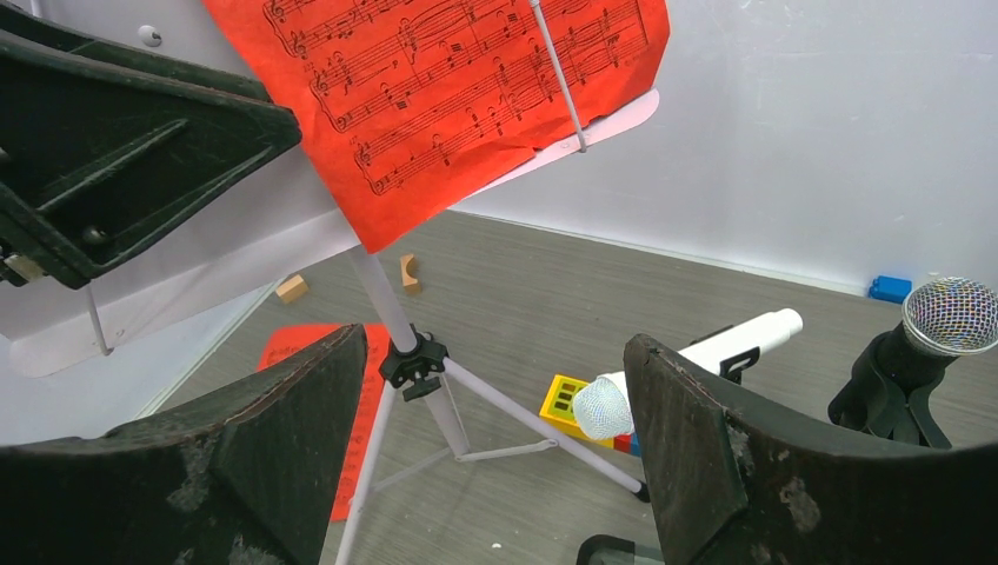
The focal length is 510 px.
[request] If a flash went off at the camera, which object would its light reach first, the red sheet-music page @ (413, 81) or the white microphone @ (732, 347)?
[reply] the red sheet-music page
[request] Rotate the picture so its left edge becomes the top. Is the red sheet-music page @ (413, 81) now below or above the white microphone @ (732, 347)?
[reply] above
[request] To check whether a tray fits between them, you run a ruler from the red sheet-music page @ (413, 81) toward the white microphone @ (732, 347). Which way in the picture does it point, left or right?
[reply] right
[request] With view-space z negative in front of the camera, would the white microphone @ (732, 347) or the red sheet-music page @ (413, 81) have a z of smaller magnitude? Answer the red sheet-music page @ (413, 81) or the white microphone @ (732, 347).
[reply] the red sheet-music page
